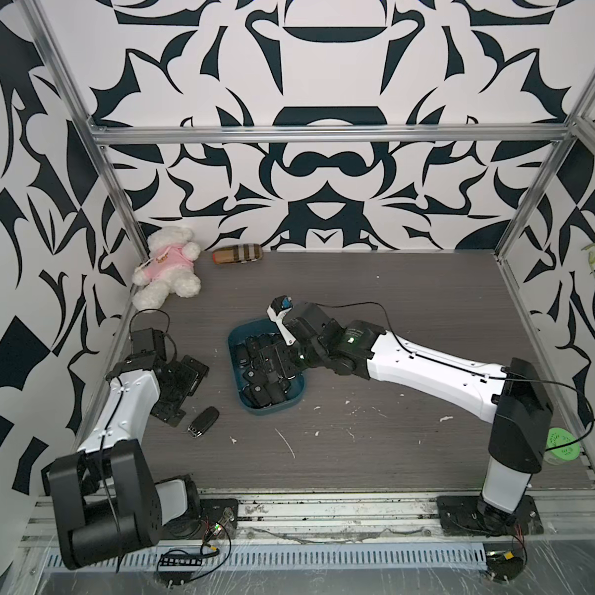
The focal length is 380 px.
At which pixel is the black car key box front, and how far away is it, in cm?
(254, 395), 89.1 cm
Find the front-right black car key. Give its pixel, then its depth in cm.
(277, 390), 90.1 cm
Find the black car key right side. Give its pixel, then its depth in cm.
(289, 369), 69.7 cm
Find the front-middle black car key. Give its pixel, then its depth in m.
(243, 355), 0.962 m
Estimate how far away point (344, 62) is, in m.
0.83
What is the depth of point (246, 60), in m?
0.82
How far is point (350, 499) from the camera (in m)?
0.79
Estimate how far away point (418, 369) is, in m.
0.53
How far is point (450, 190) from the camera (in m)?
1.10
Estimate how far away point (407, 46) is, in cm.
80.4
